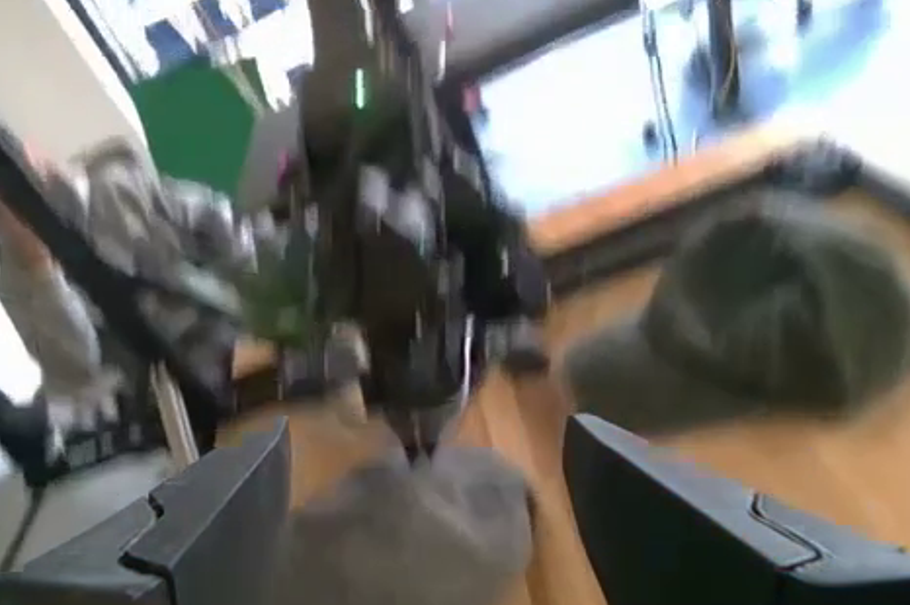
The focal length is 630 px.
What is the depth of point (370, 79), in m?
0.36
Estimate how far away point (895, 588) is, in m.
0.05
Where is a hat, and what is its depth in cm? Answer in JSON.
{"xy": [789, 322], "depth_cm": 44.2}
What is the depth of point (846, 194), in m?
0.62
